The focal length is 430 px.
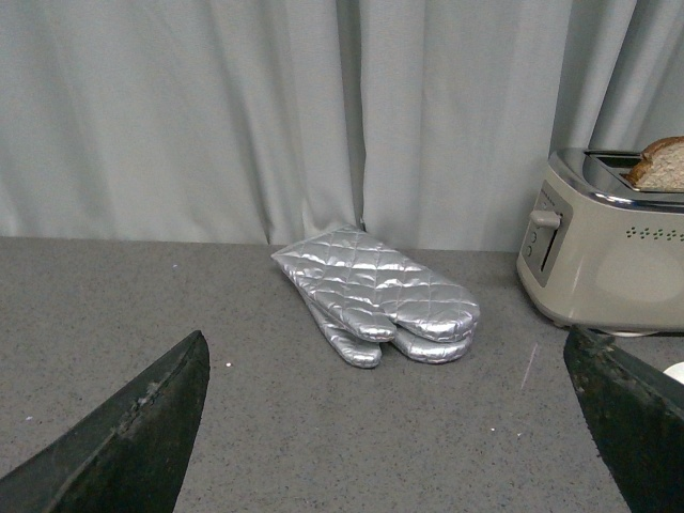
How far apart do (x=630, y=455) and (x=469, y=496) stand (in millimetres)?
321

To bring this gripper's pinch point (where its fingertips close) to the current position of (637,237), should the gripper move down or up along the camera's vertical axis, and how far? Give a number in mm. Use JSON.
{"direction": "up", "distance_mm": 44}

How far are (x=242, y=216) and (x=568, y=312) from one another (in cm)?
47.3

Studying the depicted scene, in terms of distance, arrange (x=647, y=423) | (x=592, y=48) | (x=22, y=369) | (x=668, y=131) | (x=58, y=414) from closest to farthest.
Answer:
(x=647, y=423)
(x=58, y=414)
(x=22, y=369)
(x=592, y=48)
(x=668, y=131)

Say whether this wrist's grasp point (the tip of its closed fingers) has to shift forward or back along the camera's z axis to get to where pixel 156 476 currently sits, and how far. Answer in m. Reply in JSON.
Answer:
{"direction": "back", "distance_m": 0.026}

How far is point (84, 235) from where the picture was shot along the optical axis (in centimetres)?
69.1

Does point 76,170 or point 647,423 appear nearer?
point 647,423

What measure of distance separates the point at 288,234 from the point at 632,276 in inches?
18.53

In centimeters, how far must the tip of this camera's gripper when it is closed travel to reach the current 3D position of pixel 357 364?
38.1

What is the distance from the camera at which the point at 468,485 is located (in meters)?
0.361

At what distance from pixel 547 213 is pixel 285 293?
344 mm

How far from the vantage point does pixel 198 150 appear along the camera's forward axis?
60.6cm

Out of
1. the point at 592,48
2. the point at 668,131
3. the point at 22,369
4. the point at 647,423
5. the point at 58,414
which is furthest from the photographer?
the point at 668,131

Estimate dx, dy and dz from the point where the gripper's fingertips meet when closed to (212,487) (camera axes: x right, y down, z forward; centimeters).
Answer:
(-11.9, 17.0, 25.2)

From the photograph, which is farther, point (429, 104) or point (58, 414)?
point (429, 104)

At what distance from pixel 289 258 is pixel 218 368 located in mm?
183

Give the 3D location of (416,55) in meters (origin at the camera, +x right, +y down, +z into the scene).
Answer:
(0.091, -0.254, 0.519)

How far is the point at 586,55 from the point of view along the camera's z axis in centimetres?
53.4

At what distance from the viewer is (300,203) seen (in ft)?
2.185

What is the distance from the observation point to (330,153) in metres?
0.597

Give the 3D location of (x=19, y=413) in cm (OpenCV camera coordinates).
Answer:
(-31.2, 14.6, 41.0)

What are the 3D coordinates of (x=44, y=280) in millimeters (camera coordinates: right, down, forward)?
(-417, 25, 593)

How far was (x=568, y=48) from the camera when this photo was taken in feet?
1.746

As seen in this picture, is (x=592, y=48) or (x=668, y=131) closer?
(x=592, y=48)

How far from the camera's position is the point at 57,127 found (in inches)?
23.46

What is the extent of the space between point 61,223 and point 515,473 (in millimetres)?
721

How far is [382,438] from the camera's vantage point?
0.398m
